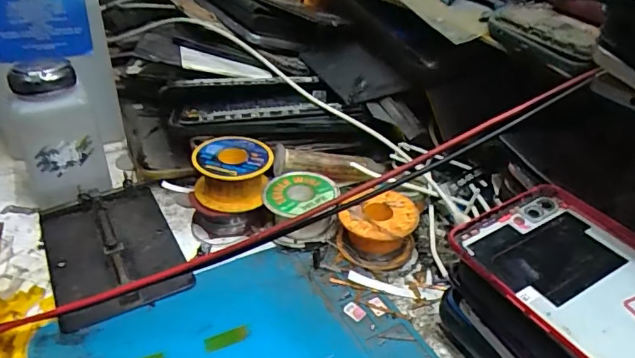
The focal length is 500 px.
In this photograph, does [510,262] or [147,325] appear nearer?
[510,262]

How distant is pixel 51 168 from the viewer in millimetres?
358

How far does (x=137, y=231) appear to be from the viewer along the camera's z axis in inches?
14.09

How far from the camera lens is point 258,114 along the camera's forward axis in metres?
0.396

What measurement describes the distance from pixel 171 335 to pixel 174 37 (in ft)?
0.900

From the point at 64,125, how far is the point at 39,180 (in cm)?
4.6

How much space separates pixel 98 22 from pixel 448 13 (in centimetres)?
28.3

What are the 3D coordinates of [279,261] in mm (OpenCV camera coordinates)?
(-26, 56, 339)

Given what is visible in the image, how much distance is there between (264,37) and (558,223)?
0.291m

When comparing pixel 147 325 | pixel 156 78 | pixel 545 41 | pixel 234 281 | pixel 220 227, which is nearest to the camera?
pixel 545 41

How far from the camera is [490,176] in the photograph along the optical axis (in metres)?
0.372

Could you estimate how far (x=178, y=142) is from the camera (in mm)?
401

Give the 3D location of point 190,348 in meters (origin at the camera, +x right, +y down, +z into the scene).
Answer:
(-0.071, 0.095, 0.280)

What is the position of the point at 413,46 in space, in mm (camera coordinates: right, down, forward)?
(78, -106, 401)

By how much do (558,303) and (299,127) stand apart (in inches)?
9.60

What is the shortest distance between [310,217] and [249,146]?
10.9 centimetres

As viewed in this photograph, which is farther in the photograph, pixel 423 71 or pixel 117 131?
pixel 117 131

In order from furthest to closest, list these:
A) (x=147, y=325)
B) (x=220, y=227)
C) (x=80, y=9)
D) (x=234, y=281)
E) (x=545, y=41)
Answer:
(x=80, y=9) > (x=220, y=227) > (x=234, y=281) > (x=147, y=325) > (x=545, y=41)

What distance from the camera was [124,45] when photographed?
1.713ft

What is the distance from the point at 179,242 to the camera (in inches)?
13.99

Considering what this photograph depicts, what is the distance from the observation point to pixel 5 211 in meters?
0.372

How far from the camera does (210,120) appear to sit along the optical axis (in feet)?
1.276

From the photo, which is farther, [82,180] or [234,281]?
[82,180]
